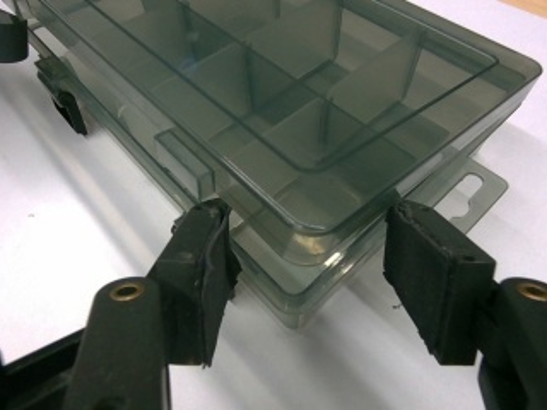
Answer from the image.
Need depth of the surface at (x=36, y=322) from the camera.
5.5 inches

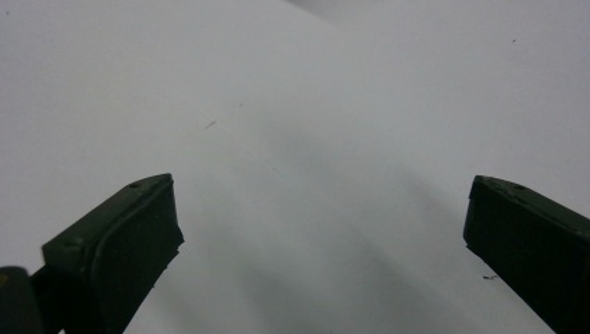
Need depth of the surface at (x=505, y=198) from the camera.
3.1 inches

